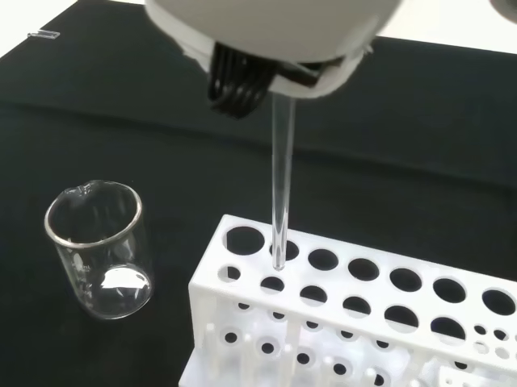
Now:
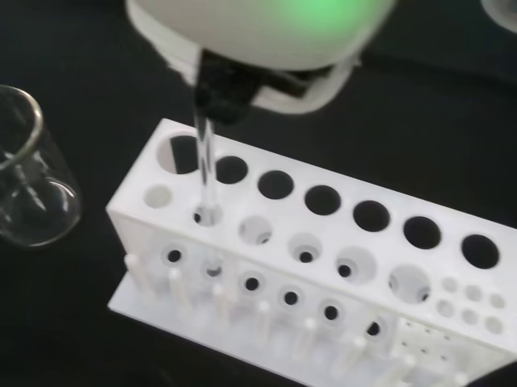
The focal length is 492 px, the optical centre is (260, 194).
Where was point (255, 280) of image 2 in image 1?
[305, 355]
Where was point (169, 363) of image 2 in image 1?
out of view
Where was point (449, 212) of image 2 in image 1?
[467, 273]
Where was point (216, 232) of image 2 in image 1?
[282, 298]
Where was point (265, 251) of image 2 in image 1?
[325, 311]
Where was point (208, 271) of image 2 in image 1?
[263, 348]
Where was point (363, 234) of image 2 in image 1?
[401, 293]
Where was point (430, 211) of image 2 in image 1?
[452, 274]
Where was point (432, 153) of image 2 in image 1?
[441, 240]
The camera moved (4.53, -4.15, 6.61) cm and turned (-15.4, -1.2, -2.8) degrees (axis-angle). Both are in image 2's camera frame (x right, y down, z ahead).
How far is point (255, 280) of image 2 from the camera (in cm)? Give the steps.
In image 1: (305, 355)
Lens distortion: small
Corrected for the turn = (305, 355) rotated by (15.4, 1.2, 2.8) degrees = (309, 220)
Disparity in y = 220 - 280 = -60 px
Pixels from centre = 220 - 194 = 26 px
Depth = (focal length * move down - pixels from centre * move ahead) / disparity = (492 * (-4.15) - 26 * 6.61) / (-60) = (-2041.8 - 171.86) / (-60) = -2213.66 / (-60) = 36.9 cm
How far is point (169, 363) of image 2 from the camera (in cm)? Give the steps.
In image 1: out of view, so can't triangulate
Depth: about 32.0 cm
